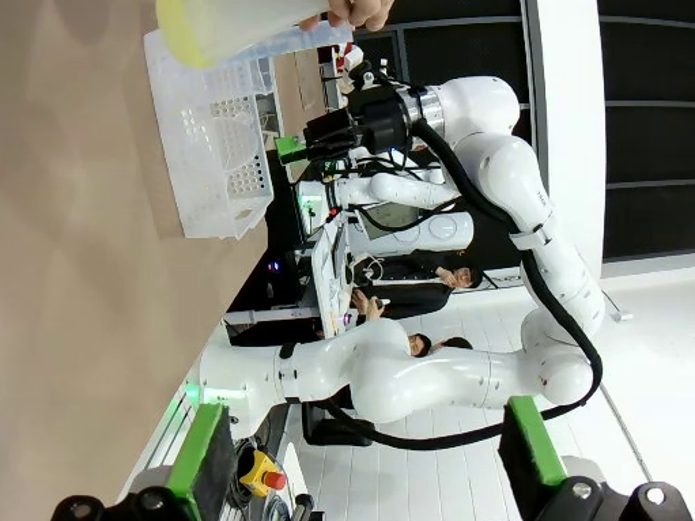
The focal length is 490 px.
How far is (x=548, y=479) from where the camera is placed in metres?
0.100

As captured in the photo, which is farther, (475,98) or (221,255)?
(221,255)

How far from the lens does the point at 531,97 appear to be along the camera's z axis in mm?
4001

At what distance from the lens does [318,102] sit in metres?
2.492

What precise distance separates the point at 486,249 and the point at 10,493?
4.651m

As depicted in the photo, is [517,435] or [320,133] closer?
[517,435]

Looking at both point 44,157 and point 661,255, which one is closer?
point 44,157

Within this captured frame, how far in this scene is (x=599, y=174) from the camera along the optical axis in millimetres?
4038

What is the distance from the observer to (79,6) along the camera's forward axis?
0.385m

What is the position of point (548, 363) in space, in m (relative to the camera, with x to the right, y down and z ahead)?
(0.322, 0.165, 0.733)

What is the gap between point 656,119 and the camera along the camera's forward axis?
12.613ft

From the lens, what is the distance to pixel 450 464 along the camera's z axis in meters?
2.730

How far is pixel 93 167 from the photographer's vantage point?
16.42 inches

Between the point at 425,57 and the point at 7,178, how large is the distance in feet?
13.767

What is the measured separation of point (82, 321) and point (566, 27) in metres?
4.285

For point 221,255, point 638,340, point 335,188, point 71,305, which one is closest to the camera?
point 71,305

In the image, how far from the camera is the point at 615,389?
2945 millimetres

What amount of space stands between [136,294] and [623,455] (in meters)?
2.887

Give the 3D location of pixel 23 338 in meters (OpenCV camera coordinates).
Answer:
(-0.237, 0.054, 0.304)

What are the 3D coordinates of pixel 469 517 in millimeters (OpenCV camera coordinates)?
(642, 1368, 2325)

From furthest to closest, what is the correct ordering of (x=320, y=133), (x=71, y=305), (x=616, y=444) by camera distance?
(x=616, y=444)
(x=320, y=133)
(x=71, y=305)

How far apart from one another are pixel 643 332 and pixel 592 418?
3.823ft
